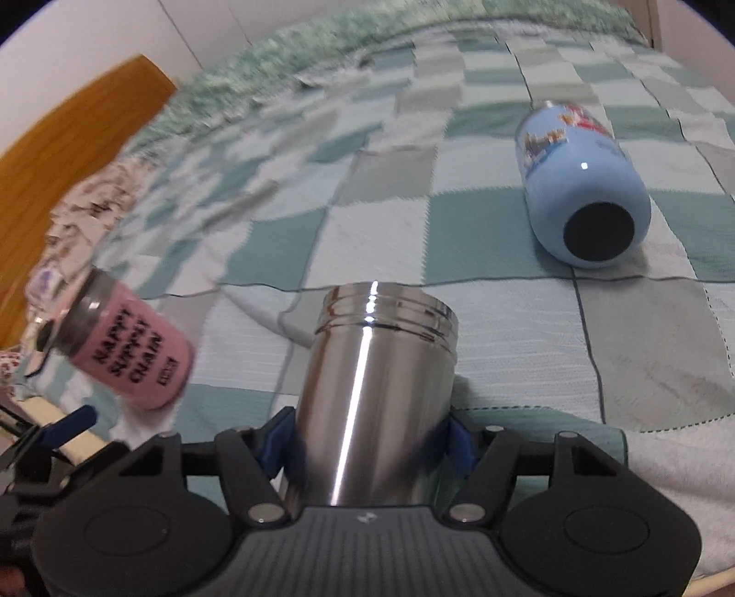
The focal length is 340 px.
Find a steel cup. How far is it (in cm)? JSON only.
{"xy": [372, 391], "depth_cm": 10.6}
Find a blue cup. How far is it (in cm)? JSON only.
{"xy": [584, 184], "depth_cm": 14.2}
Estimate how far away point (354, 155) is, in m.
0.370
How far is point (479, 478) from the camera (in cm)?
7.0
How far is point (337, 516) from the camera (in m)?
0.057
